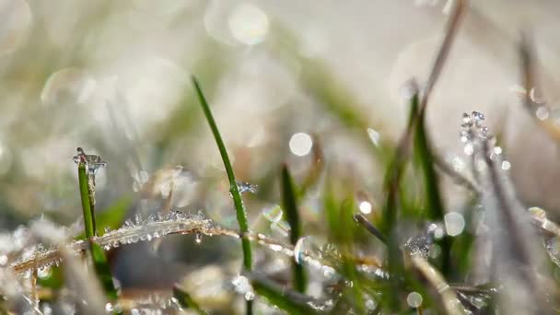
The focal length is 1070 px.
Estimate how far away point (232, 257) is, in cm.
15.6
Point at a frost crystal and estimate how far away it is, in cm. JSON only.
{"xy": [89, 161], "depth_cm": 14.1}
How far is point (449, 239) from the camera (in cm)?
13.9
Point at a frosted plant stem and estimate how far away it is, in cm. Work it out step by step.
Position in the image: (157, 232)
Opposite edges: (10, 265), (331, 268)
Size in the image = sqrt((331 - 10)**2 + (268 - 265)**2) = 321 px
Real size ~ 4.0 cm
Depth = focal length * real size / size in the image = 1070 * 4.0 / 321 = 13.3 cm
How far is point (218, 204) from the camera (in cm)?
17.1
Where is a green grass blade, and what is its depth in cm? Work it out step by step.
Position in the image: (230, 176)
Opposite edges: (193, 76), (250, 268)
Size in the image = sqrt((250 - 193)**2 + (268 - 76)**2) = 200 px
Real size ~ 2.5 cm
Depth = focal length * real size / size in the image = 1070 * 2.5 / 200 = 13.4 cm
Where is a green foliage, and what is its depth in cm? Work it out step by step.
Position in the image: (293, 225)
Opposite edges: (285, 165), (301, 291)
Size in the image = sqrt((301 - 285)**2 + (291 - 165)**2) = 127 px
Real size ~ 1.7 cm
Depth = focal length * real size / size in the image = 1070 * 1.7 / 127 = 14.3 cm
